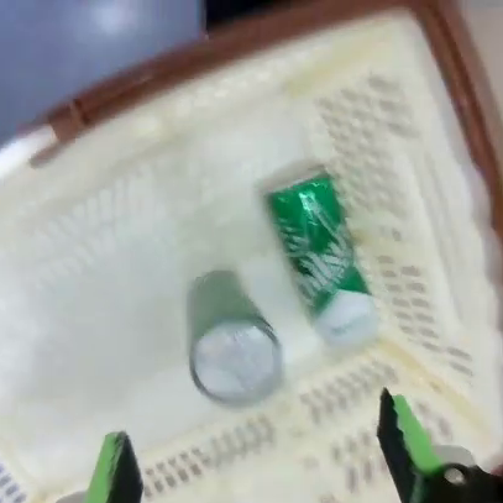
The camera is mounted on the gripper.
The can near column 303, row 204 and the basket near column 24, row 336 sit about twenty-five centimetres from each other.
The longest side of the can near column 303, row 204 is approximately fourteen centimetres.
The real width of the can near column 303, row 204 is roughly five centimetres.
Measured from the camera, the can near column 303, row 204 is thirty centimetres away.
The camera is separated from the basket by thirty-five centimetres.
